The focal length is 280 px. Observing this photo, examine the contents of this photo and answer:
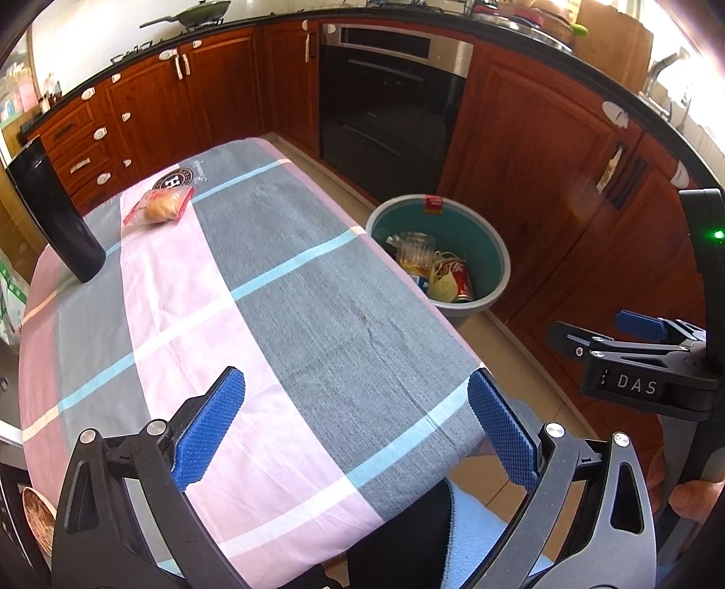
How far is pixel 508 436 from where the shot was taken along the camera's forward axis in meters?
0.07

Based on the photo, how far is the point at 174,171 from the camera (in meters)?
0.40

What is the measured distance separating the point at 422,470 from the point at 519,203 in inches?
22.01

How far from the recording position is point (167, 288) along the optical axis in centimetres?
26.9

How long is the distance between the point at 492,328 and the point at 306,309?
0.73m

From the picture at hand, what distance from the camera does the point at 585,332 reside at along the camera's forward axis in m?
0.12

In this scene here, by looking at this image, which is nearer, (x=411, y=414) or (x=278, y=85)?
(x=411, y=414)

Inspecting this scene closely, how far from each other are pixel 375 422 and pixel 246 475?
116mm

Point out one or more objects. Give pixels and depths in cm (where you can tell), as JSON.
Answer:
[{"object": "tall black flask", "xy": [55, 214]}, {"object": "built-in oven", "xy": [390, 113], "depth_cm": 66.1}, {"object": "green pan", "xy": [199, 7]}]

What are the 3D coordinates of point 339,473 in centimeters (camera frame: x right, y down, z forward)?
(-1.2, 13.9, 18.4)

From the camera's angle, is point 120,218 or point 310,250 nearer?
point 310,250

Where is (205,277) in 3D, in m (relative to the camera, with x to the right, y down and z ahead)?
(-0.168, -0.020, 0.281)

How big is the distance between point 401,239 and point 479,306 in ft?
0.66

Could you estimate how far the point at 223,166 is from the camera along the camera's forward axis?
16.24 inches

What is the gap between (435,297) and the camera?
41.0 centimetres

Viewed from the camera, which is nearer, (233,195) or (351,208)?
(233,195)

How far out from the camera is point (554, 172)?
397 millimetres

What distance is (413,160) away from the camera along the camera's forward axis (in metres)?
0.70
